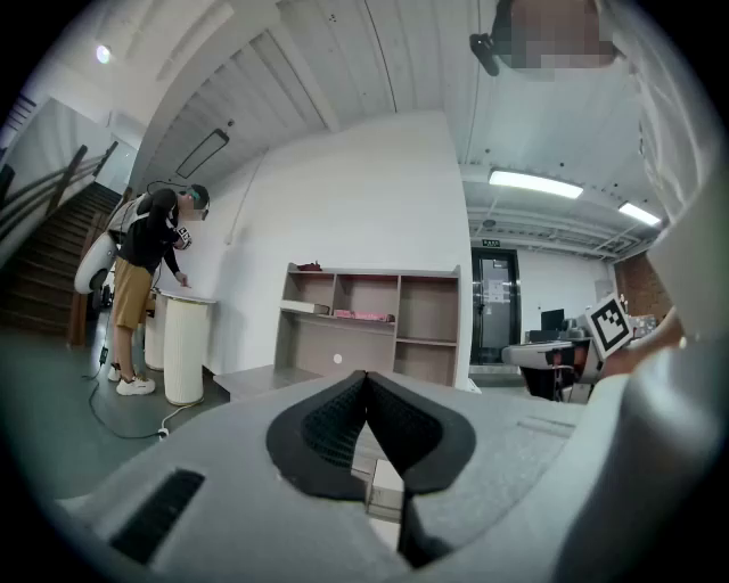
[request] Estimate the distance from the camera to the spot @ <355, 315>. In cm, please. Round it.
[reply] 74 cm
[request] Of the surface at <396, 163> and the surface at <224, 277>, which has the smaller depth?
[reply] the surface at <396, 163>
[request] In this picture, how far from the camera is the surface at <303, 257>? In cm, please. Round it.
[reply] 109 cm
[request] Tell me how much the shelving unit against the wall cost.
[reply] Can't tell its price from the photo.
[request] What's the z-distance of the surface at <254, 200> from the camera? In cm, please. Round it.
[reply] 139 cm
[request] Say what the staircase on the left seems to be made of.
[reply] The staircase seems to be made of wood.
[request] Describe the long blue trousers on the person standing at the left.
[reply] They're tan shorts, not long blue trousers.
